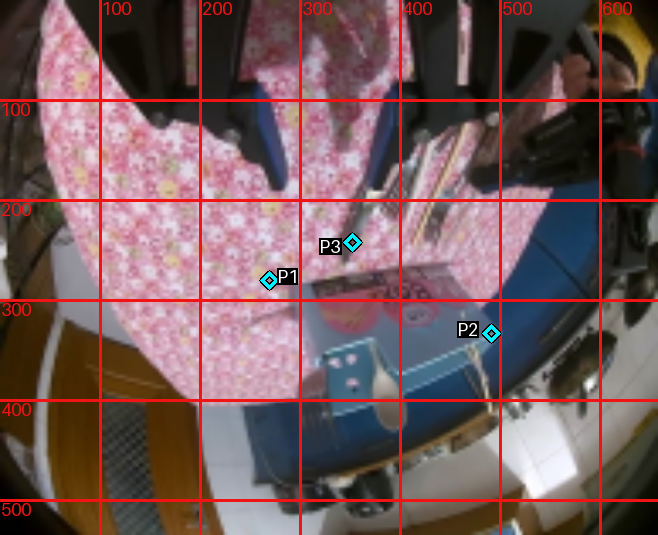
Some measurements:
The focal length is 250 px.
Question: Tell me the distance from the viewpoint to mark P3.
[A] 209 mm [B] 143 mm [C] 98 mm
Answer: [A] 209 mm

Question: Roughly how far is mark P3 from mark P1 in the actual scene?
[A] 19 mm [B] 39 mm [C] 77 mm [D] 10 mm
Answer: [C] 77 mm

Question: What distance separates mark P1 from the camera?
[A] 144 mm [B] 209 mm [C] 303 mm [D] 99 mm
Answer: [B] 209 mm

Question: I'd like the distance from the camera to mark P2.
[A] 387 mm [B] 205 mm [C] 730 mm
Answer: [B] 205 mm

